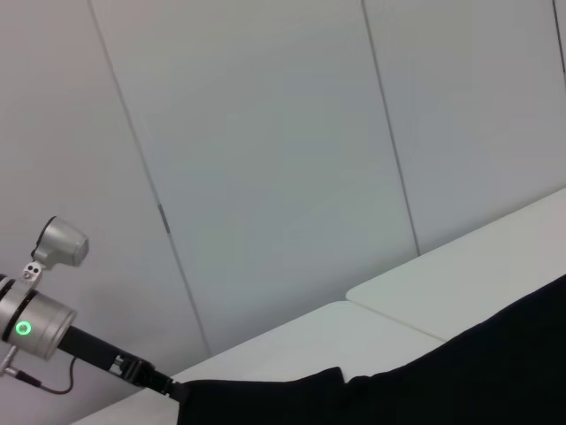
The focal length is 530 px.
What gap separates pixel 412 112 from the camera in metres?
0.912

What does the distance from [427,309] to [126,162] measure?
18.24 inches

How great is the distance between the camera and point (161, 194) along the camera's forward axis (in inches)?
30.68

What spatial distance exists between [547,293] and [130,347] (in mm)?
578

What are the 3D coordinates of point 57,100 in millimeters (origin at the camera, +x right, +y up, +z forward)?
(-302, 149, 710)

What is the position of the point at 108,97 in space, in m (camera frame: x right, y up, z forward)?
(-0.244, 0.158, 0.732)

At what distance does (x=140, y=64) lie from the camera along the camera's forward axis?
740mm

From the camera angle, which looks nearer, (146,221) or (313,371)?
(313,371)

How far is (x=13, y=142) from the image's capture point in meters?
0.699

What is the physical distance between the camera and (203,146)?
2.594ft

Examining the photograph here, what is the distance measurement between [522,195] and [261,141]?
53.6cm

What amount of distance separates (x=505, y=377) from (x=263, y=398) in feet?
0.803

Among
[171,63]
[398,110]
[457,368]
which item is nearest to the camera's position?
[457,368]

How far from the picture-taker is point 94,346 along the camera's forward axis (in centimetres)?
52.1

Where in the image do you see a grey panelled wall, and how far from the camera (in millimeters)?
[283, 158], 840 millimeters

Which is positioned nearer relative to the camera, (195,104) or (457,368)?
(457,368)

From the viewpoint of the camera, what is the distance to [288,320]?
0.881 m

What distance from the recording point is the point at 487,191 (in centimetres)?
99.9
